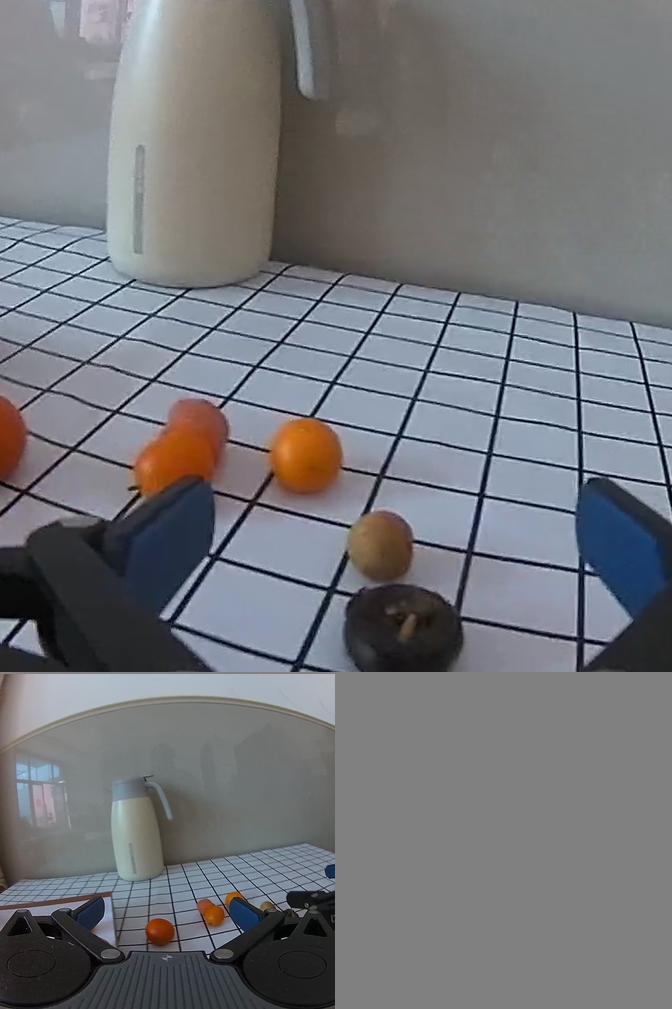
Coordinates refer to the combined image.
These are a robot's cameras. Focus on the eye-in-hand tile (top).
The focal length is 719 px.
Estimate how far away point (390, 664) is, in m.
0.21
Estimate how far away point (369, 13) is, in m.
0.54
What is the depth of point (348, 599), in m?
0.25
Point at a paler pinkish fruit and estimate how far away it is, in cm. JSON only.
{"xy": [201, 421], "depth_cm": 31.3}
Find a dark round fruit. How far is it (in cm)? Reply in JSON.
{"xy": [404, 631], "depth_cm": 21.3}
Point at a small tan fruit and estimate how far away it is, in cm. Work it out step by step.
Pixel: (381, 545)
Endpoints: (346, 547), (412, 547)
Size in pixels = 412 − 346 = 66 px
Real size ≈ 2.5 cm
Distance from the camera = focal length × real size / size in pixels = 719 × 2.5 / 66 = 27.2 cm
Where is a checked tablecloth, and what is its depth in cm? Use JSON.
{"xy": [610, 396], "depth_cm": 44.1}
